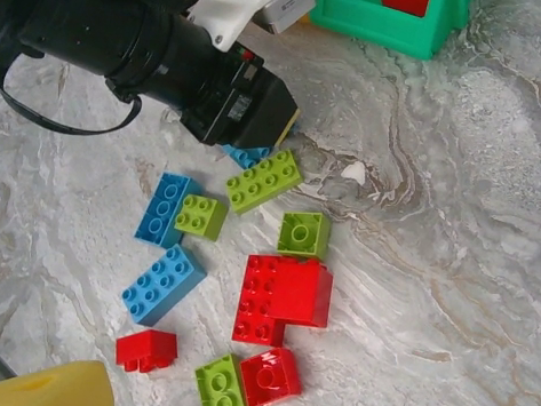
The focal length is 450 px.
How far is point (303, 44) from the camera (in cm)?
43.0
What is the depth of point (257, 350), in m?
0.327
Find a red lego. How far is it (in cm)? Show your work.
Pixel: (149, 350)
Edges: (116, 351), (176, 351)
Size in the image = 176 - 116 = 60 px
Real size ~ 4.3 cm
Depth = focal length * real size / size in the image = 450 * 4.3 / 60 = 32.2 cm
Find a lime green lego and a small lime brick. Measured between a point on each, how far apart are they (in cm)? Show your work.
Lime green lego: at (276, 174), depth ~ 37.1 cm
Small lime brick: at (203, 214), depth ~ 36.8 cm
Difference across the image ~ 6.9 cm
Depth difference = 37.1 - 36.8 = 0.3 cm
Distance = sqrt(difference across the image**2 + depth difference**2) = sqrt(6.9**2 + 0.3**2) = 6.9 cm
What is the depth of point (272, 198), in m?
0.374
